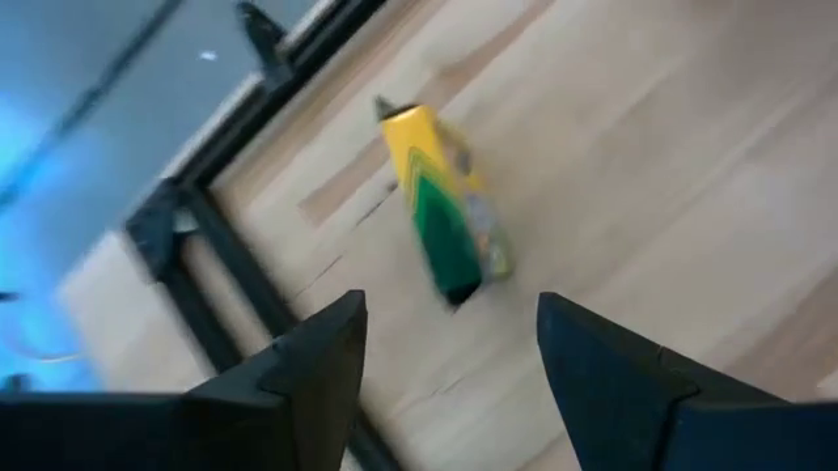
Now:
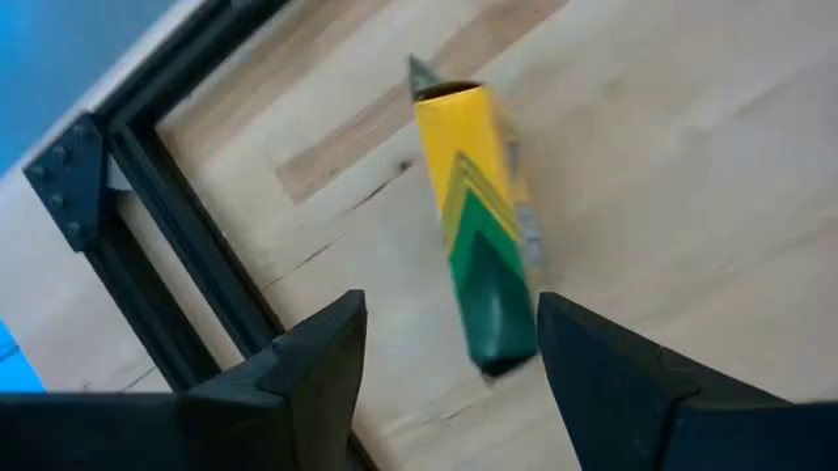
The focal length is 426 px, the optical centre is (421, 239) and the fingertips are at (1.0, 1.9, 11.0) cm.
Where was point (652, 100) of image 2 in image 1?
[565, 113]
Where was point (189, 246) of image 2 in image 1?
[237, 270]
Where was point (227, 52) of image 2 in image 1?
[260, 127]
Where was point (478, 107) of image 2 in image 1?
[421, 117]
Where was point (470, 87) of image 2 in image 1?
[416, 105]
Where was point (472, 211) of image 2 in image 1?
[424, 186]
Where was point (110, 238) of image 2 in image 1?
[179, 270]
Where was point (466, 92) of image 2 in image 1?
[413, 109]
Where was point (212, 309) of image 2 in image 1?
[253, 319]
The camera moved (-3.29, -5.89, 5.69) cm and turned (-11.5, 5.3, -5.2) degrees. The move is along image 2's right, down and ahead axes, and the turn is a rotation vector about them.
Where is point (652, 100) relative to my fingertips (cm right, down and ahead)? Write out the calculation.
Same point in image 1: (565, 113)
Lens distortion: small
Corrected for the turn = (565, 113) rotated by (11.5, -5.3, 5.2) degrees = (547, 31)
Disparity in x = 547 − 652 = -105 px
Pixels from centre = 547 − 421 = 126 px
Depth = (focal length × move right − pixels from centre × move ahead) / disparity = (426 × (-3.29) − 126 × 5.69) / (-105) = (-1401.54 − 716.94) / (-105) = -2118.48 / (-105) = 20.2 cm
Right of the camera ≈ 11.1 cm
Down from the camera ≈ -6.7 cm
From the fingertips = (right, down, depth) − fingertips = (11.1, -6.7, 20.2) − (1.0, 1.9, 11.0) = (10.1, -8.6, 9.2) cm
Between the fingers? no
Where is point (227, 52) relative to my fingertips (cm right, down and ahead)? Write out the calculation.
Same point in image 1: (260, 127)
Lens distortion: small
Corrected for the turn = (260, 127) rotated by (11.5, -5.3, 5.2) degrees = (214, 4)
Disparity in y = 4 − 52 = -48 px
Pixels from centre = 4 − 239 = -235 px
Depth = (focal length × move down − pixels from centre × move ahead) / disparity = (426 × (-5.89) − (-235) × 5.69) / (-48) = (-2509.14 − (-1337.15)) / (-48) = -1171.99 / (-48) = 24.4 cm
Right of the camera ≈ -11.3 cm
Down from the camera ≈ -10.8 cm
From the fingertips = (right, down, depth) − fingertips = (-11.3, -10.8, 24.4) − (1.0, 1.9, 11.0) = (-12.3, -12.7, 13.4) cm
Between the fingers? no
